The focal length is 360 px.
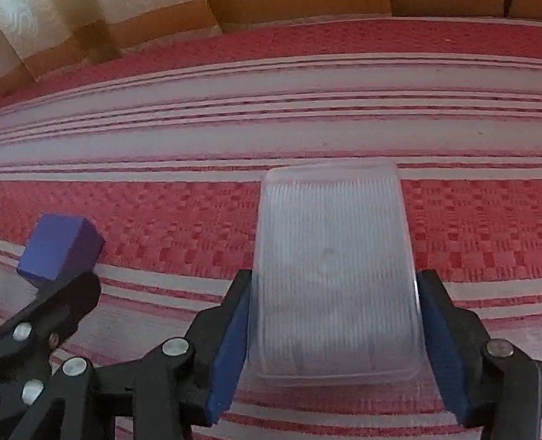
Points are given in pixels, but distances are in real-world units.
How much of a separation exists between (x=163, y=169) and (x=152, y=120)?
54mm

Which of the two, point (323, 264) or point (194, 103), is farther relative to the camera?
point (194, 103)

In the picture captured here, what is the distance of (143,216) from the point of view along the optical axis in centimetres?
17.7

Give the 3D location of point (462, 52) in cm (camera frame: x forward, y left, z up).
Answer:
(19.9, -12.8, 11.5)

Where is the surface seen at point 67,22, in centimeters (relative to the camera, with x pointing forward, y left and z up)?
(29.1, 22.7, 19.5)

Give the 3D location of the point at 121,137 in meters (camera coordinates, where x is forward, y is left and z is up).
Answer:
(0.225, 0.104, 0.053)

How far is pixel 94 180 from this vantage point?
0.205 meters

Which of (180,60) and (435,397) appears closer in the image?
(435,397)

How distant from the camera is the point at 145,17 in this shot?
10.84 inches

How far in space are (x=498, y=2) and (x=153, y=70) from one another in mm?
298

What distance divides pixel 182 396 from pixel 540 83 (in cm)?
24.6

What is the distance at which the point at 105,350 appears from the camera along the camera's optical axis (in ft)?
0.451

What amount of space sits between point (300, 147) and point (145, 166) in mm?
92

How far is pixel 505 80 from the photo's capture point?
0.174 meters

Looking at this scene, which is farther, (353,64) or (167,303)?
(353,64)

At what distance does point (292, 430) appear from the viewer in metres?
0.105

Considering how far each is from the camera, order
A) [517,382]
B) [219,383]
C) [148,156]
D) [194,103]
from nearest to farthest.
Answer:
[517,382] → [219,383] → [148,156] → [194,103]

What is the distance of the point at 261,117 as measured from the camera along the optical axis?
199 mm

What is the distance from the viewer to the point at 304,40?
0.246 m

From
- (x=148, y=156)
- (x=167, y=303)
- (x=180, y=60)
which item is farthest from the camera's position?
(x=180, y=60)

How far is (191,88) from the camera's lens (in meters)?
0.238
